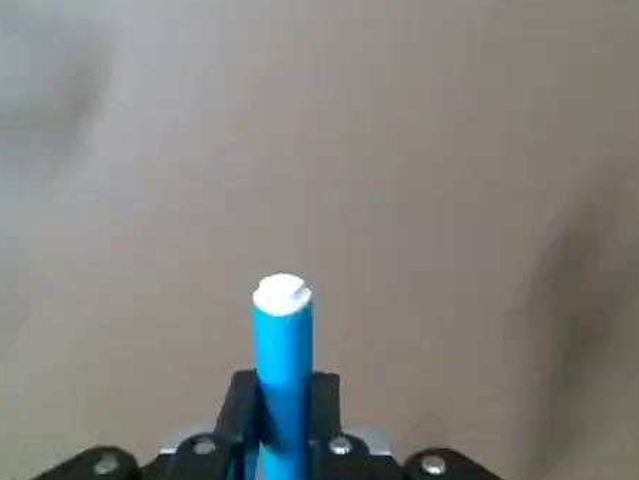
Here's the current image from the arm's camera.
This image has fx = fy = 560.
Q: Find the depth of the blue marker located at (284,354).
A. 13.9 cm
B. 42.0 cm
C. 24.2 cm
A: A
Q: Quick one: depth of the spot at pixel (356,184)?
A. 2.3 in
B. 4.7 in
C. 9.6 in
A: C
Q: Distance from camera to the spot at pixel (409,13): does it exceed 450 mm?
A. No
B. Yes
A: A
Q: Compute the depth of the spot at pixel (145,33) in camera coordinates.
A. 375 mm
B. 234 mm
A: B
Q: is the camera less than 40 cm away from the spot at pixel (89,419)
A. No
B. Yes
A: B
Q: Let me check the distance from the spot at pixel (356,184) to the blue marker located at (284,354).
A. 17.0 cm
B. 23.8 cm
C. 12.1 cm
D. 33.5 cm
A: C
